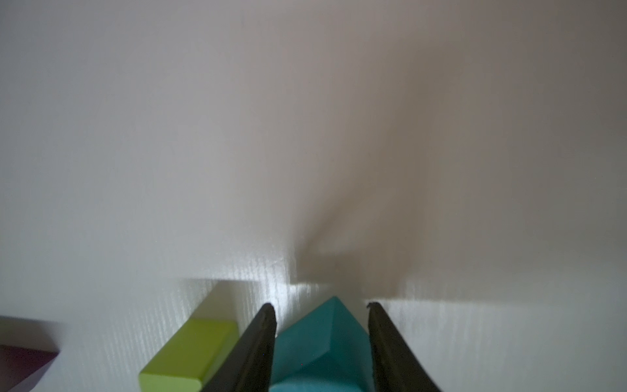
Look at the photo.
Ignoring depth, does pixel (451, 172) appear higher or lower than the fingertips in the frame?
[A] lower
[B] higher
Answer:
B
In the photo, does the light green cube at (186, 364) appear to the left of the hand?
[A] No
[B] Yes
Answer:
B
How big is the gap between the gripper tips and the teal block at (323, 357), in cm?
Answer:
1.7 centimeters
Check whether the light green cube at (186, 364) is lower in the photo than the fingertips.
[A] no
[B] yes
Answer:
B
